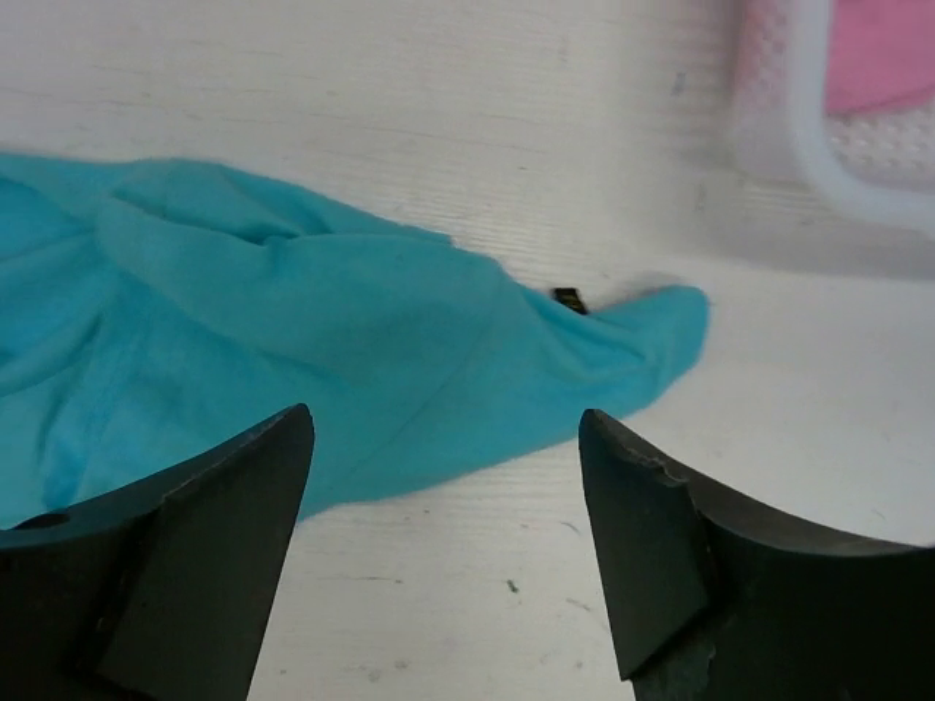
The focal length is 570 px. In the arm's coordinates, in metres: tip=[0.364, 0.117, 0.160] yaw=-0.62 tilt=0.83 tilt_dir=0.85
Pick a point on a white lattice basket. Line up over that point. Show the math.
White lattice basket: at (780, 120)
Where the gripper would land: (425, 378)
Error right in the picture ≈ 0.126 m
Error up in the picture ≈ 0.101 m
Picture right, in the arm's axes = (cos(yaw), sin(yaw)) = (cos(-0.62), sin(-0.62)) = (0.814, -0.581)
Picture up, in the arm's axes = (-sin(yaw), cos(yaw)) = (0.581, 0.814)
Move = error right · picture right + error up · picture up = 0.126 · (0.814, -0.581) + 0.101 · (0.581, 0.814) = (0.161, 0.009) m
New position = tip + move = (0.364, 0.117) + (0.161, 0.009) = (0.525, 0.126) m
Length of the move = √(0.161² + 0.009²) = 0.161 m
Lined up before the move (within 0.02 m)? 0.161 ≥ 0.02, so no
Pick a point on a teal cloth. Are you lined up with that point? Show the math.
Teal cloth: at (183, 298)
Where the gripper would land: (425, 378)
Error right in the picture ≈ -0.101 m
Error up in the picture ≈ 0.035 m
Picture right, in the arm's axes = (cos(yaw), sin(yaw)) = (cos(-0.62), sin(-0.62)) = (0.814, -0.581)
Picture up, in the arm's axes = (-sin(yaw), cos(yaw)) = (0.581, 0.814)
Move = error right · picture right + error up · picture up = -0.101 · (0.814, -0.581) + 0.035 · (0.581, 0.814) = (-0.062, 0.087) m
New position = tip + move = (0.364, 0.117) + (-0.062, 0.087) = (0.302, 0.204) m
Length of the move = √((-0.062)² + 0.087²) = 0.107 m
Lined up (within 0.02 m)? 0.107 ≥ 0.02, so no
